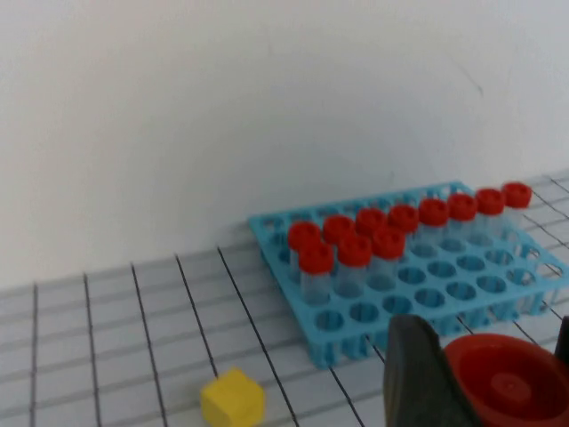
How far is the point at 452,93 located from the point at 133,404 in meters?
0.470

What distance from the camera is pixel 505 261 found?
1.847 ft

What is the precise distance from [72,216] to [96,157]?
0.074 m

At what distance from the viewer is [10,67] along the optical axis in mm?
475

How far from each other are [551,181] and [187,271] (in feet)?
1.731

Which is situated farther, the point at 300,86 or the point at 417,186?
the point at 417,186

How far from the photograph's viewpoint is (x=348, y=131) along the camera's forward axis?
24.00 inches

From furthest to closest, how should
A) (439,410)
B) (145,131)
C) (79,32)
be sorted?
(145,131) > (79,32) > (439,410)

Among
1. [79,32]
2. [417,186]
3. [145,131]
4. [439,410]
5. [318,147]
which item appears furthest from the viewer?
[417,186]

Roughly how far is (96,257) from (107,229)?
0.125 feet

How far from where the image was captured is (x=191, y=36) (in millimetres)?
512

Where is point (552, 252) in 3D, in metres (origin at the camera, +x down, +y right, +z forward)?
(0.038, 0.310, 0.637)

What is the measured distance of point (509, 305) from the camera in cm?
53.6

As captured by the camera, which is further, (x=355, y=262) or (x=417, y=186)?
(x=417, y=186)

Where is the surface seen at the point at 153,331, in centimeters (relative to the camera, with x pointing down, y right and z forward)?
(11.2, -13.4, 54.4)

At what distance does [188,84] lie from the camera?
21.11 inches

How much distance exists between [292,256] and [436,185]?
0.280m

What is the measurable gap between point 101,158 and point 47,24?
13.5 centimetres

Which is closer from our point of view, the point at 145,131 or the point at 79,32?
the point at 79,32

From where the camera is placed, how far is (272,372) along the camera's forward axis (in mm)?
503

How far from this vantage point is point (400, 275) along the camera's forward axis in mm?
543

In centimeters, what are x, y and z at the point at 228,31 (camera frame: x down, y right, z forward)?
(-18.0, -5.6, 52.0)

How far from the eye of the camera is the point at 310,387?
0.489 metres
